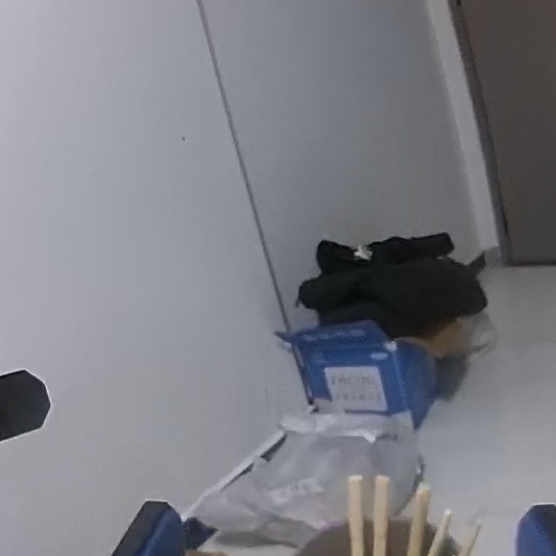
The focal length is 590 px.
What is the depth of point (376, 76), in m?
1.910
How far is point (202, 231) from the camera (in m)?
1.290
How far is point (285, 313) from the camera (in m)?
1.542
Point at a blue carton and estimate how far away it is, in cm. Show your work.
Position in the image: (355, 369)
Edge pixels: (294, 354), (436, 381)
Size in the image = sqrt((436 - 294)^2 + (381 - 354)^2) = 145 px
Real size: about 38.9 cm
Distance = focal length * real size / size in the image = 590 * 38.9 / 145 = 158.3 cm
